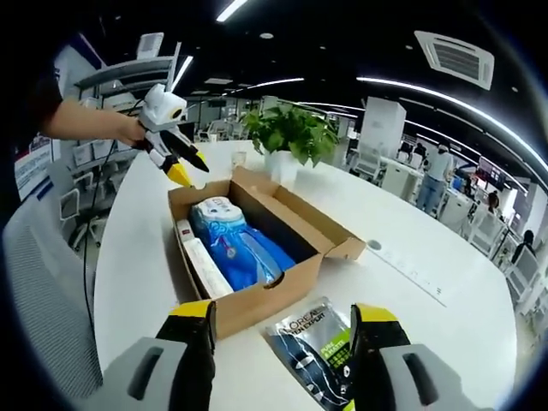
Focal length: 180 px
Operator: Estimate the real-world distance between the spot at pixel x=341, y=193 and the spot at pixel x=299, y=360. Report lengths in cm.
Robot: I get 62.9 centimeters.
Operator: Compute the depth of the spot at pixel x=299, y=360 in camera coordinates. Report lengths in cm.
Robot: Its depth is about 17.1 centimeters.
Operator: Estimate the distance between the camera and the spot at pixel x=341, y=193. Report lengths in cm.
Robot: The camera is 69.5 centimeters from the spot at pixel x=341, y=193.
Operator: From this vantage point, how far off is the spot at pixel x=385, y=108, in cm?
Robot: Approximately 387.1 centimeters.
